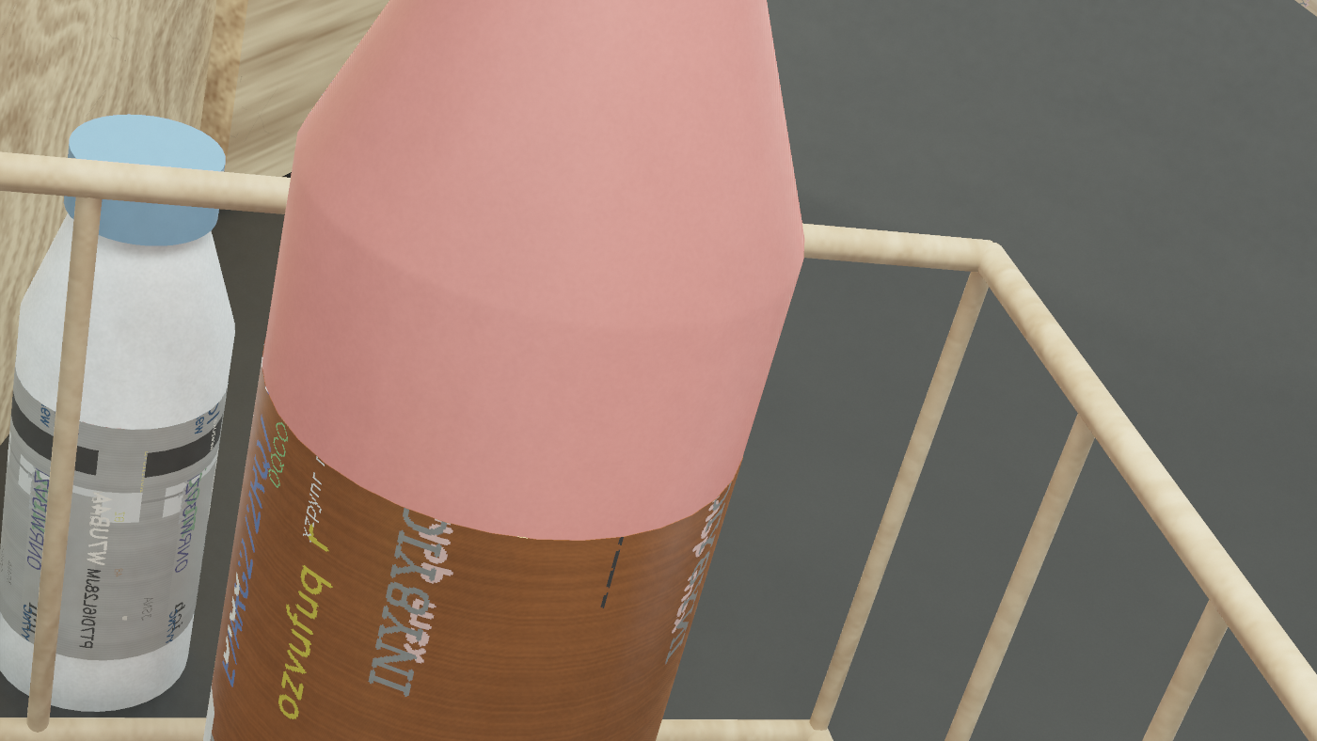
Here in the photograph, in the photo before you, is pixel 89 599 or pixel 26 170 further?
pixel 89 599

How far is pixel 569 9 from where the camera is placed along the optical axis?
0.262m

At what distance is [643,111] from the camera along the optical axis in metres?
0.265

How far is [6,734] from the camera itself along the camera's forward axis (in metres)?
0.428

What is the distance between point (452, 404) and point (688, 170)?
0.045 metres

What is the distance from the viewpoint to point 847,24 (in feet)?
3.006

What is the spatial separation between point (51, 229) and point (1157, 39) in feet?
2.096

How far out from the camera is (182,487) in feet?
1.398

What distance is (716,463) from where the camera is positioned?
0.979ft

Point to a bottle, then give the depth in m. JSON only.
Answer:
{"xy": [121, 433], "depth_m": 0.410}

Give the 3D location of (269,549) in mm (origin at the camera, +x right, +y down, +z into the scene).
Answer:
(-58, 27, 306)

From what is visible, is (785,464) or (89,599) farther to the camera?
(785,464)

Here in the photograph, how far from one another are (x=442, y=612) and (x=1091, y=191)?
0.577 metres

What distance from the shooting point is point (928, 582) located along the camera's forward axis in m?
0.564

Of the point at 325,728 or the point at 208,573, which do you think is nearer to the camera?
the point at 325,728

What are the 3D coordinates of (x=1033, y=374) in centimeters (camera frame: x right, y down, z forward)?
(12.5, 0.1, 68.0)

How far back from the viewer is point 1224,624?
13.30 inches

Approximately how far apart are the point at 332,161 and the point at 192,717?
0.702ft
